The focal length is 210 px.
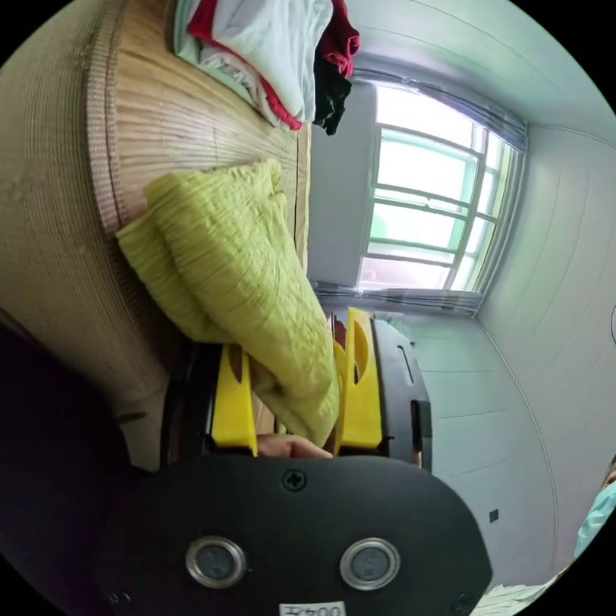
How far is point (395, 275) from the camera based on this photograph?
318.0 centimetres

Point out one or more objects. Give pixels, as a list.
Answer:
- window (427, 209)
- face mask (601, 504)
- woven bamboo mat (33, 193)

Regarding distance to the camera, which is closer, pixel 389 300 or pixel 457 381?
pixel 457 381

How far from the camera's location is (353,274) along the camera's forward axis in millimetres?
3098

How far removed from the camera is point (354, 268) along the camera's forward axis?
9.952ft

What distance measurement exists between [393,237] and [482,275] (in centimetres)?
168.4

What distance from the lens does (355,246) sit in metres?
2.808

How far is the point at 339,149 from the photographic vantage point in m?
2.043

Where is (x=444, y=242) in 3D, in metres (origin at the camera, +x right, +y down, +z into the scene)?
(1.997, -0.958, 2.711)

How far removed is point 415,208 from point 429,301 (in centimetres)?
148.9

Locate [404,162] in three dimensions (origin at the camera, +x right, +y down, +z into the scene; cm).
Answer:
(120.4, -176.4, 213.2)

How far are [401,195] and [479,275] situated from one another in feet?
6.062

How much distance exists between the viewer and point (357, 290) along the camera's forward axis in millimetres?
3217

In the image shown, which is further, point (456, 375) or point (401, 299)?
point (401, 299)

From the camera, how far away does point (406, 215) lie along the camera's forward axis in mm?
2568

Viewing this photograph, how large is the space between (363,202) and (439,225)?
3.842ft

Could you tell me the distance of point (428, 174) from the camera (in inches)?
85.63

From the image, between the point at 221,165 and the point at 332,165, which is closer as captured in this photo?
the point at 221,165
